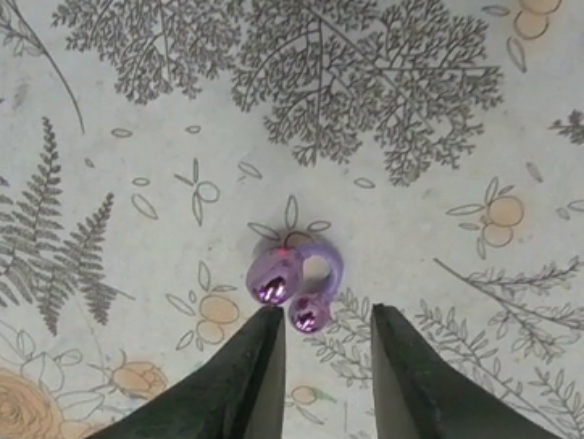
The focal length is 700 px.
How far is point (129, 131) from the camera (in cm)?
19.9
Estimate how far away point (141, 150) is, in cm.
20.1
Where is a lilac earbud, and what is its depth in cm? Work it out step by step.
Location: (279, 268)
Edges: (266, 253), (330, 299)
Size in pixels = sqrt((330 - 266)^2 + (299 - 253)^2) = 79 px
True size ≈ 2.5 cm
Distance from the camera = focal length * true size / size in pixels = 700 * 2.5 / 79 = 22.2 cm
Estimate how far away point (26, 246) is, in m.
0.221
